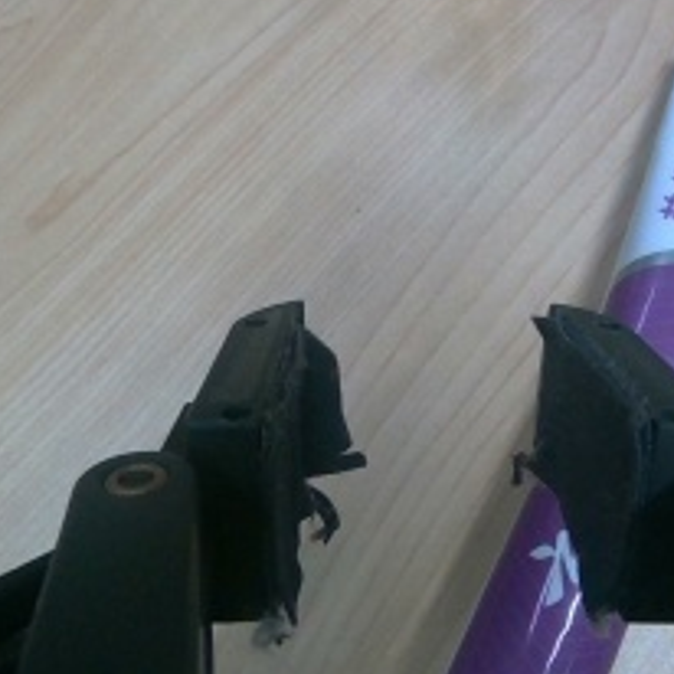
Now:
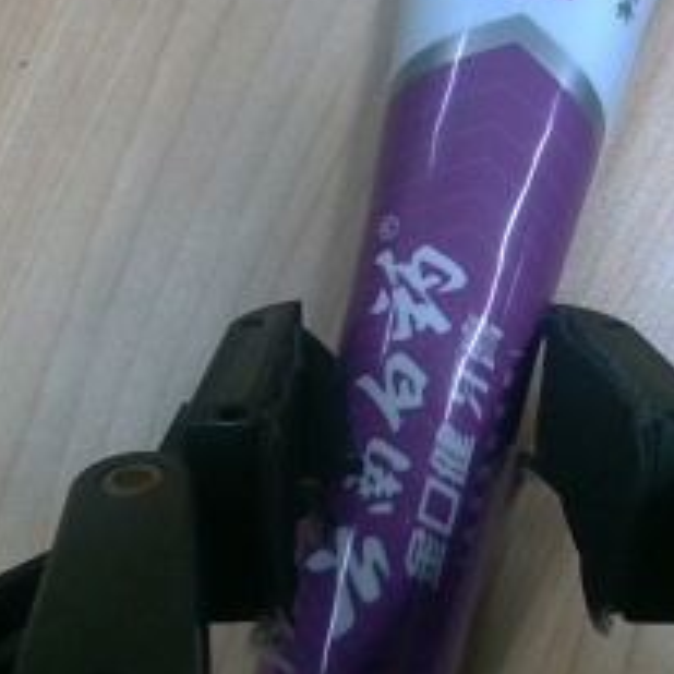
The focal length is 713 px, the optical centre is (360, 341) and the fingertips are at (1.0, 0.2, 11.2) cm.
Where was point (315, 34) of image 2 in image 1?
[548, 246]
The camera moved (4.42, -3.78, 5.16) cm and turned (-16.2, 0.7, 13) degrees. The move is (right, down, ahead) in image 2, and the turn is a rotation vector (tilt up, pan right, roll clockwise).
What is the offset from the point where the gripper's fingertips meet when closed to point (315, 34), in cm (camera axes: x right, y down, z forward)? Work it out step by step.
Match in image 1: (548, 246)
Lens distortion: small
With the camera's turn undone = (548, 246) rotated by (16.2, -0.7, -13) degrees = (503, -15)
Shift in x = 503 - 315 = 188 px
Pixels from centre = 503 - 360 = 143 px
Depth = (focal length * move right - pixels from centre * move ahead) / shift = (713 * 4.42 - 143 * 5.16) / 188 = (3151.46 - 737.88) / 188 = 2413.58 / 188 = 12.8 cm
Right of the camera = (x - centre x) * depth / focal length = (315 - 360) * 12.8 / 713 = -0.8 cm
Down from the camera = (y - centre y) * depth / focal length = (34 - 341) * 12.8 / 713 = -5.5 cm
Offset = (right, down, depth) - fingertips = (-0.8, -5.5, 12.8) - (1.0, 0.2, 11.2) = (-1.8, -5.7, 1.6) cm
If I closed now, would that point be between the fingertips? no
